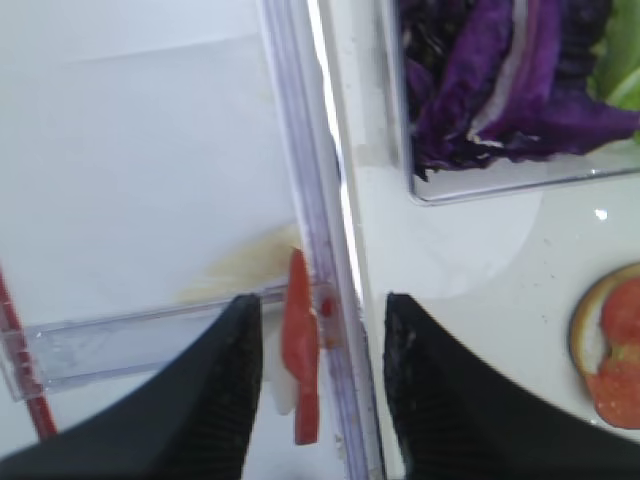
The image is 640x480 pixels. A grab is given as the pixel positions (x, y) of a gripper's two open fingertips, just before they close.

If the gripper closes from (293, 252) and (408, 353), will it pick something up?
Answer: No

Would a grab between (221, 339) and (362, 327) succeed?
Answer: Yes

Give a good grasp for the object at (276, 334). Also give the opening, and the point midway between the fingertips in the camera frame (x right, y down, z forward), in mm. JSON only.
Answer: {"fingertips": [[246, 340], [337, 338]], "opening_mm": 45, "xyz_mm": [-14, 60, 241]}

